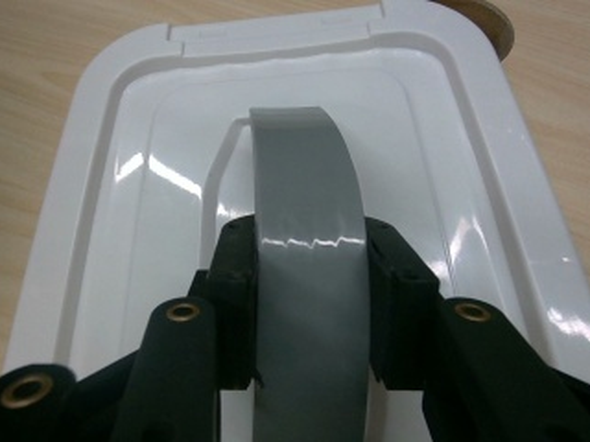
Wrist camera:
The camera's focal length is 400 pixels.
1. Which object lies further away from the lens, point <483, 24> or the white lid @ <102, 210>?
point <483, 24>
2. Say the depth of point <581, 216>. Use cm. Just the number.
14.6
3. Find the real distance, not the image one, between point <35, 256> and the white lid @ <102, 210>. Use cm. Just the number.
2.9
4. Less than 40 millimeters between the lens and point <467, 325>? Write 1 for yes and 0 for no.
0
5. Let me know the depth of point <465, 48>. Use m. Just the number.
0.161
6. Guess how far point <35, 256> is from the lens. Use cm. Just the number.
14.1
